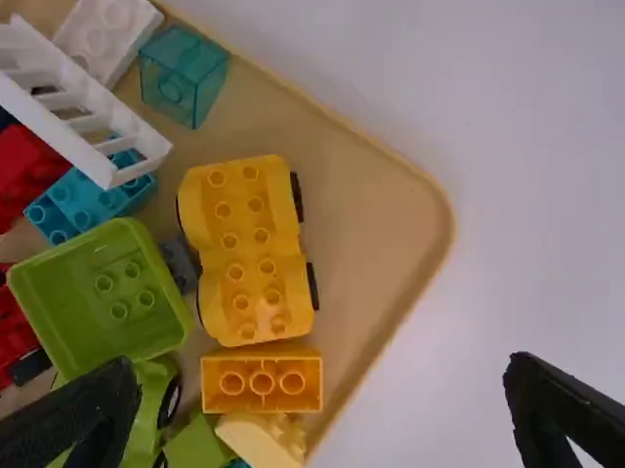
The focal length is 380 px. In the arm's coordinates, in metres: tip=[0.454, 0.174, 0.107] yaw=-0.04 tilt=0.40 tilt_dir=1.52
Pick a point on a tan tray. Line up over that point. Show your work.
Tan tray: at (444, 209)
Spot straight below the gripper: (321, 284)
Offset right in the image ≈ 0.071 m
Offset up in the image ≈ 0.044 m
Image right, in the arm's axes = (cos(yaw), sin(yaw)) = (cos(-0.04), sin(-0.04)) = (0.999, -0.040)
Image up, in the arm's axes = (-sin(yaw), cos(yaw)) = (0.040, 0.999)
Move = offset right × image right + offset up × image up = 0.071 × (0.999, -0.040) + 0.044 × (0.040, 0.999) = (0.073, 0.041) m
New position = tip + move = (0.454, 0.174) + (0.073, 0.041) = (0.527, 0.215) m
Distance to move = √(0.073² + 0.041²) = 0.084 m
Lined up before moving (within 0.02 m)? 0.084 ≥ 0.02, so no
